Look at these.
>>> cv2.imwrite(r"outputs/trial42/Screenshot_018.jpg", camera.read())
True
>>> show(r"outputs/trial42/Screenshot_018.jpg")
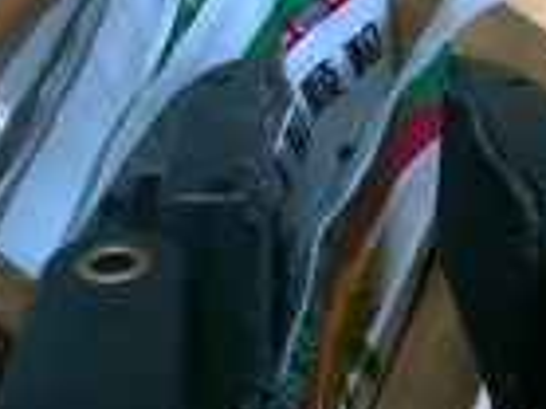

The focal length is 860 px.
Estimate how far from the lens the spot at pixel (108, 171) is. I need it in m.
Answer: 0.086
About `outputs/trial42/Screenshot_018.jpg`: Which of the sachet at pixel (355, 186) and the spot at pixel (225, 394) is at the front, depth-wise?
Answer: spot at pixel (225, 394)
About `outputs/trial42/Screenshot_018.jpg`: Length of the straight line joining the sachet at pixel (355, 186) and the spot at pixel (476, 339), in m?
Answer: 0.023
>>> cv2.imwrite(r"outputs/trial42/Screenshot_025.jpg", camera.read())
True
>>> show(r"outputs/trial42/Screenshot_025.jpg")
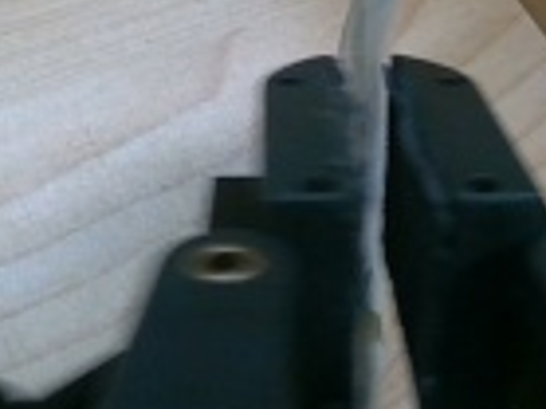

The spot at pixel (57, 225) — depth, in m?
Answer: 0.158
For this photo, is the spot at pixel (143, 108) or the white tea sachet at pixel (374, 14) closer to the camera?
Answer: white tea sachet at pixel (374, 14)
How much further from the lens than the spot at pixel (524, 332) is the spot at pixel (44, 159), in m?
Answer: 0.086
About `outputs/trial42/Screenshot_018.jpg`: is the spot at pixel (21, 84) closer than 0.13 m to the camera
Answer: yes
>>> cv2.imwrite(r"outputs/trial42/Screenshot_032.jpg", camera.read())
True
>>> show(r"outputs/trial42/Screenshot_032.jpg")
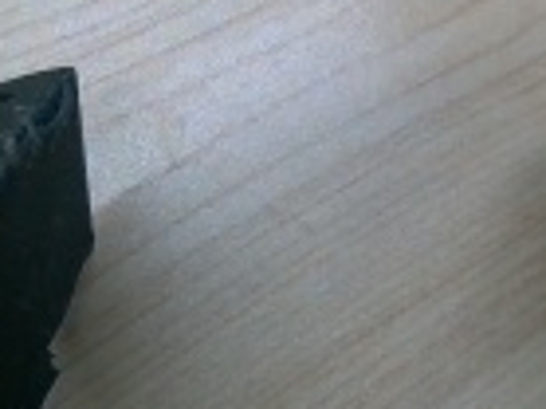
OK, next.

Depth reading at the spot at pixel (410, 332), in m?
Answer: 0.101
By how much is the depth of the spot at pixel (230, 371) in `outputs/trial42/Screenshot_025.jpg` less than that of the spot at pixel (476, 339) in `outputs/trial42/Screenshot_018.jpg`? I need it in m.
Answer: 0.023
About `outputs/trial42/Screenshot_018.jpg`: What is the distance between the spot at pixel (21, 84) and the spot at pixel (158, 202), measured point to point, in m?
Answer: 0.039
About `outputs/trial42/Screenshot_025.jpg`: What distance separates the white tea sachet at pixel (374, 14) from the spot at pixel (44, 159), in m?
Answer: 0.079
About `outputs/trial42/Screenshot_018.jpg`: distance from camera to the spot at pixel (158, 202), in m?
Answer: 0.074
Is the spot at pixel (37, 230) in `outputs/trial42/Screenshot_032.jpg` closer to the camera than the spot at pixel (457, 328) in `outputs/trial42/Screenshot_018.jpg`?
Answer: yes
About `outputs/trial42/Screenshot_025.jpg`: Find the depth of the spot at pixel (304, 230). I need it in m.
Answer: 0.086
